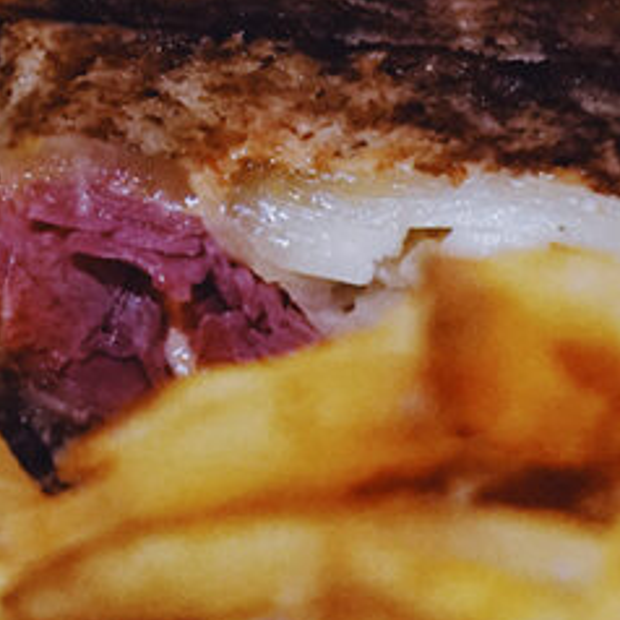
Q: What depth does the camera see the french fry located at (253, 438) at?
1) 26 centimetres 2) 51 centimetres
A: 1
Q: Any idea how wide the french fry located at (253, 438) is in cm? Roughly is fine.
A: 1 centimetre
